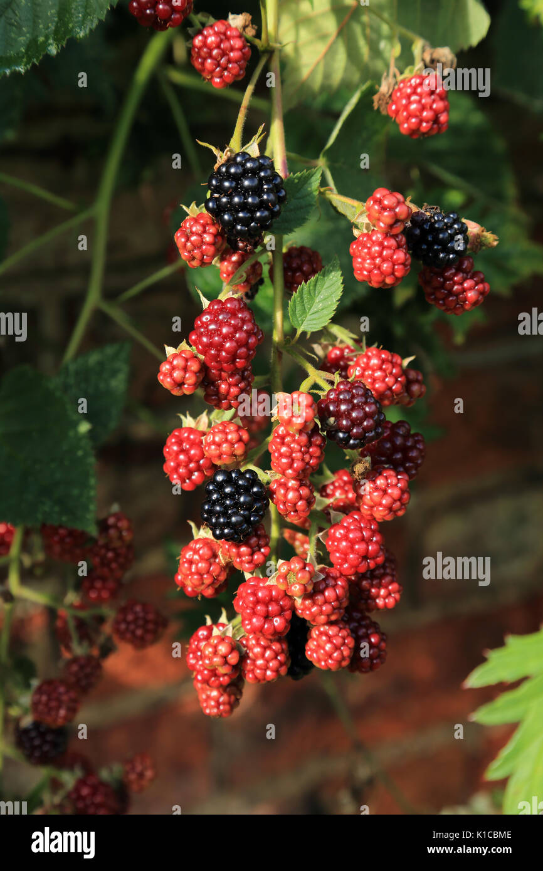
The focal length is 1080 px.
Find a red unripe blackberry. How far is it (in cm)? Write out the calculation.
Location: (227, 334)
Edge pixels: (226, 371), (227, 297)
Apparent size = sqrt((227 - 226)^2 + (371 - 297)^2) = 74 px
Physical size: about 1.6 cm
Depth = focal length * physical size / apparent size = 1080 * 1.6 / 74 = 23.4 cm
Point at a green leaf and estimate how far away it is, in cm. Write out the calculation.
Location: (98, 386)
Edge pixels: (94, 444), (104, 345)
Apparent size = sqrt((104 - 94)^2 + (444 - 345)^2) = 100 px
Physical size: about 2.8 cm
Depth = focal length * physical size / apparent size = 1080 * 2.8 / 100 = 30.2 cm
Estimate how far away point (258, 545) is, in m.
0.24
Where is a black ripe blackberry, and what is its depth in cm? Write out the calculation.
Location: (245, 198)
Edge pixels: (239, 249), (250, 155)
Apparent size = sqrt((250 - 239)^2 + (249 - 155)^2) = 95 px
Physical size: about 2.0 cm
Depth = focal length * physical size / apparent size = 1080 * 2.0 / 95 = 22.7 cm
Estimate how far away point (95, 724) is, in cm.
43.6
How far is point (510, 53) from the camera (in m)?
0.38
